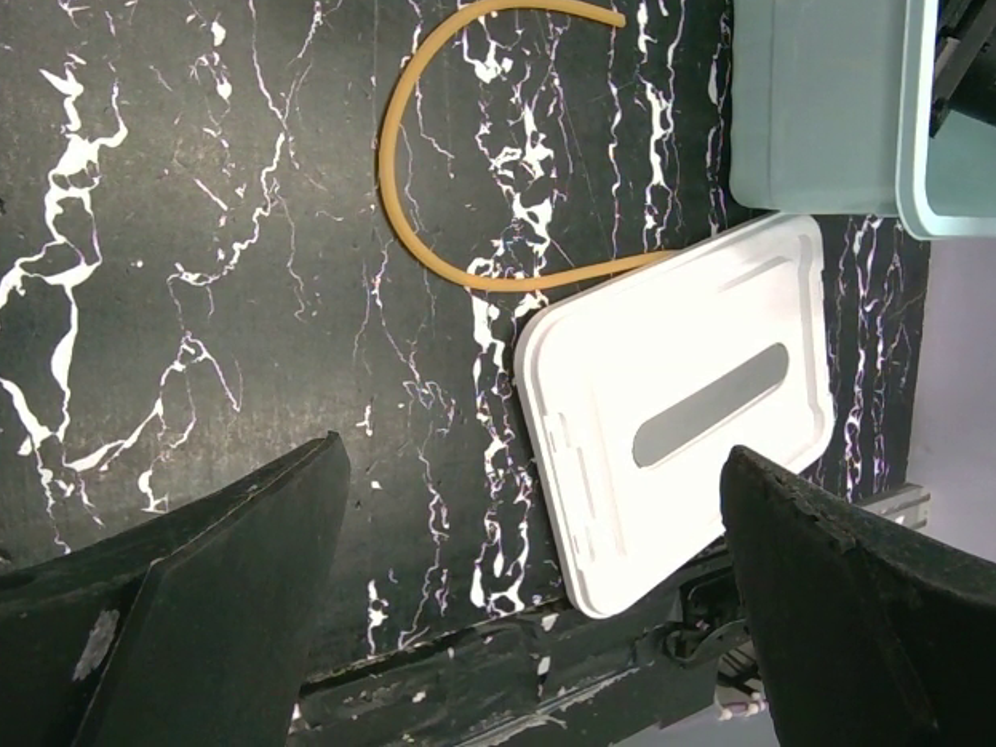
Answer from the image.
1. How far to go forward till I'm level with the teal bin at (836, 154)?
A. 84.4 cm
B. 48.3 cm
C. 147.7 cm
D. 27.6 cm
D
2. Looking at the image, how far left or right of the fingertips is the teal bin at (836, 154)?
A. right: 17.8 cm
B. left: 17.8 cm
A
